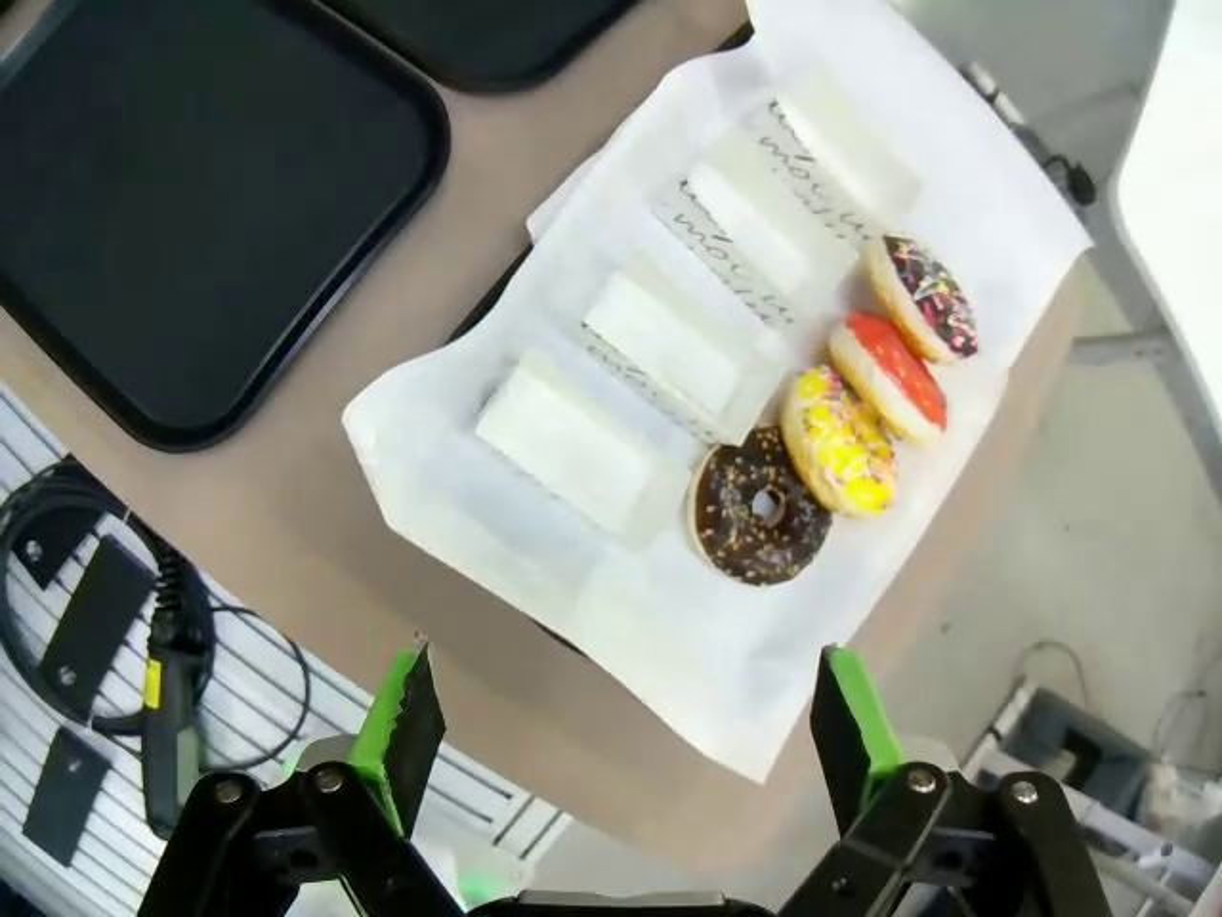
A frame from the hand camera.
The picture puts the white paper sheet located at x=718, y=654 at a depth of 39.7 cm.
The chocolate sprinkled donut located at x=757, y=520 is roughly 6.9 cm across.
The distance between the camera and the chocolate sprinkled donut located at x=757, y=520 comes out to 38.5 cm.
